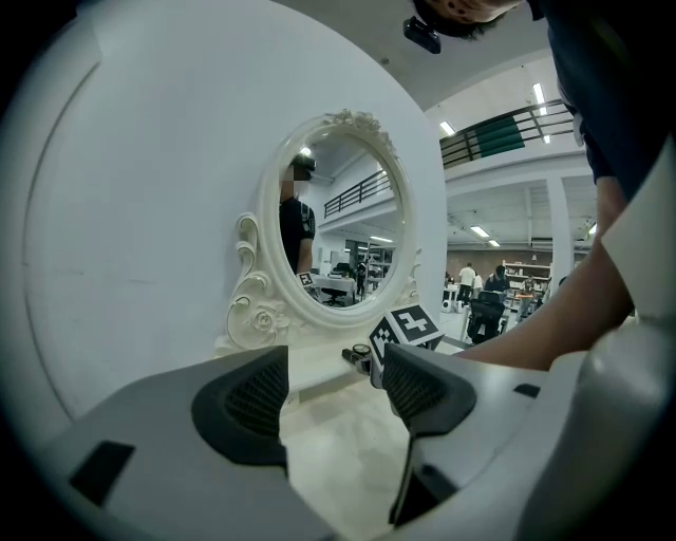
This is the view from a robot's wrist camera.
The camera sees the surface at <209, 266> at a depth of 299 millimeters.
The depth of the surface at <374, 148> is 487 millimeters.
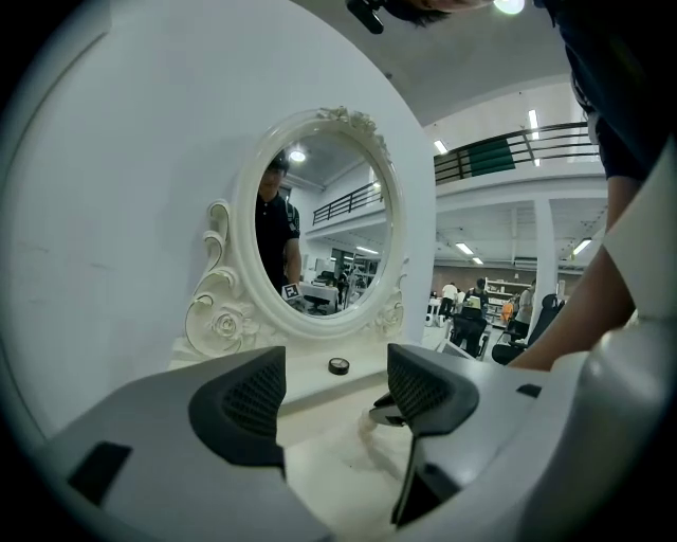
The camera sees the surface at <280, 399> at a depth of 75 millimeters.
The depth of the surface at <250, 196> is 278 millimeters.
